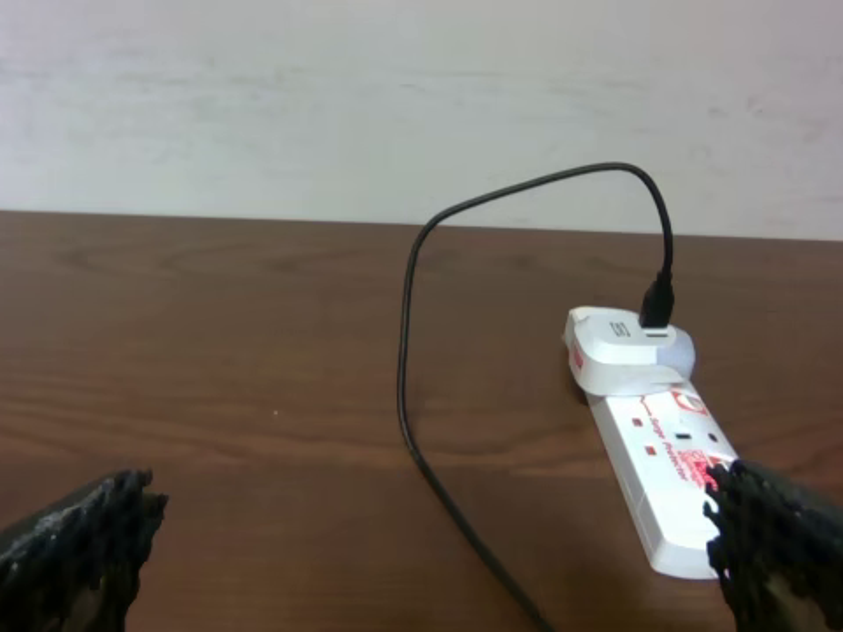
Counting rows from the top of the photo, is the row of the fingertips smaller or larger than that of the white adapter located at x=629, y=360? Larger.
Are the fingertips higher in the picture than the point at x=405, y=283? No.
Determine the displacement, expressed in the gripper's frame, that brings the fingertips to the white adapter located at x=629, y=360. Right: 12.2 centimetres, down: 9.3 centimetres and forward: 22.1 centimetres.
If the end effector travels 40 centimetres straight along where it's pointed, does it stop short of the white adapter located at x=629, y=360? No.
